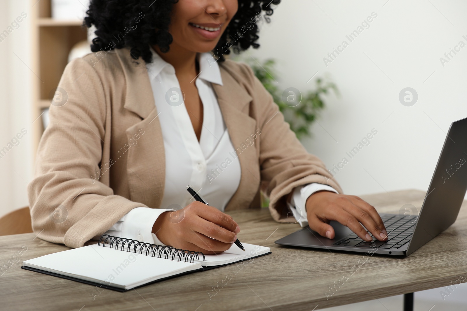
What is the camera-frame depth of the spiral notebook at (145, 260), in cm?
171.7
